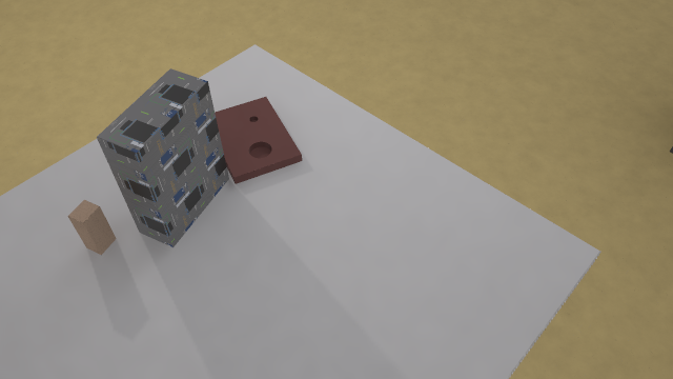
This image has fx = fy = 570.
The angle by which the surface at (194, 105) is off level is 90°.
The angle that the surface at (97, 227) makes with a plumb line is 0°.
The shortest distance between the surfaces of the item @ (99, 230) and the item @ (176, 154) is 3.7 centimeters.
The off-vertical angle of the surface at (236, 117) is 90°.
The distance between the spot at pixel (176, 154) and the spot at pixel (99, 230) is 18.3 centimeters.
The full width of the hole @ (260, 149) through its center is 4.2 centimeters.
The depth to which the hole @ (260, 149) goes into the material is 1.3 centimeters.
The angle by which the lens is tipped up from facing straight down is 40°.
